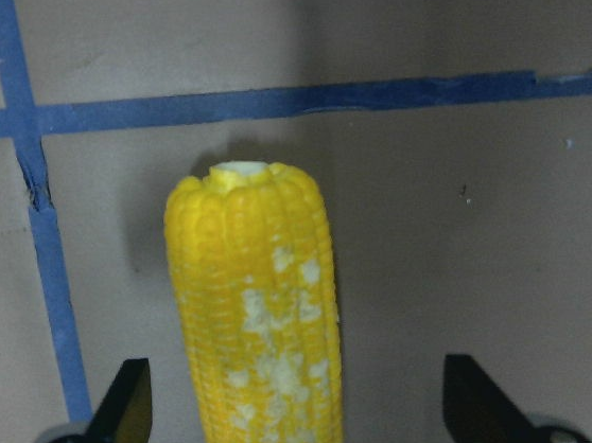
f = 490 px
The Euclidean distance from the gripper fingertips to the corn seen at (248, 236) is 5.5 centimetres.
